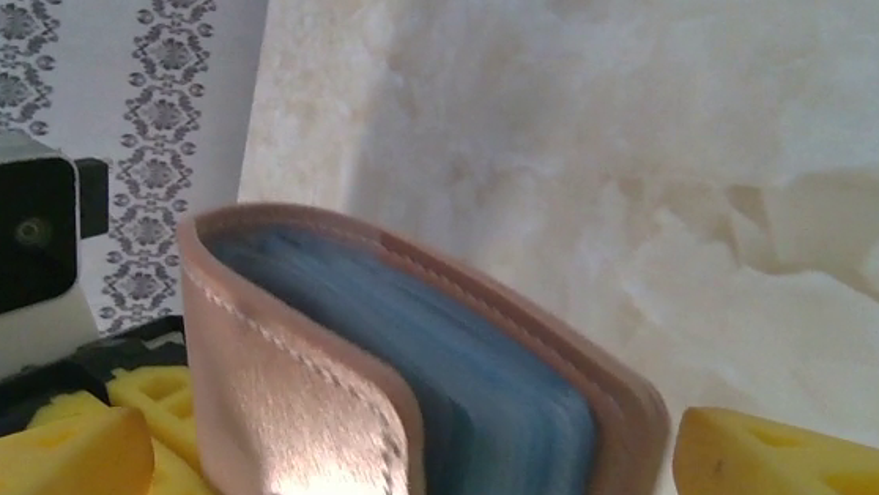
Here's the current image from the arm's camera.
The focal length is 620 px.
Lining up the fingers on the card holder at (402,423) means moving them 0 cm left and 2 cm up.
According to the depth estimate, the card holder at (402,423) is 7 cm from the camera.
